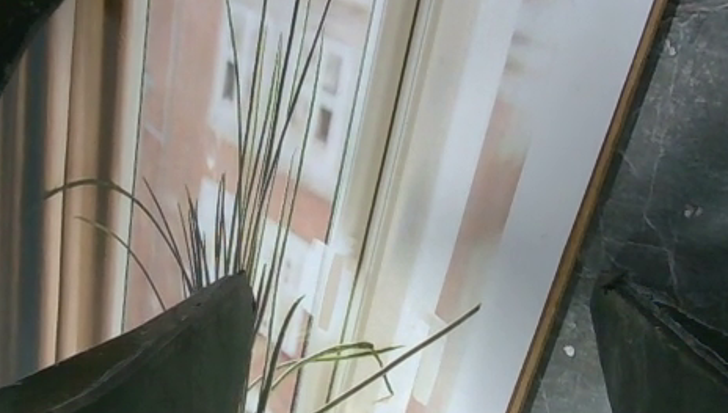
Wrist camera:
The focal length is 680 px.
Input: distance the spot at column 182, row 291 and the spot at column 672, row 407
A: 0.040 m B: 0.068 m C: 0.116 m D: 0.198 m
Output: D
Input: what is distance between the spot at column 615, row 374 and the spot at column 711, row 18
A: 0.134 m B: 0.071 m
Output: B
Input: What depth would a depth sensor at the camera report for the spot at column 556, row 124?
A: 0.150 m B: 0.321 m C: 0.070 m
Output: A
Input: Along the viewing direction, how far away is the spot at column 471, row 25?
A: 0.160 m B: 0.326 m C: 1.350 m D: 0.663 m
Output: A
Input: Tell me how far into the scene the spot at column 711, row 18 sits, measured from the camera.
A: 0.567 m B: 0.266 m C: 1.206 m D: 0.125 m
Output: D
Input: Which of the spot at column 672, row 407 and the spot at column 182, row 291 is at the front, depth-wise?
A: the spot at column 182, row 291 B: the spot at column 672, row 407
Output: B
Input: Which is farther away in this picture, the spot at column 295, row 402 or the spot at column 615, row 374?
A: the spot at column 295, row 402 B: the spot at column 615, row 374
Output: A
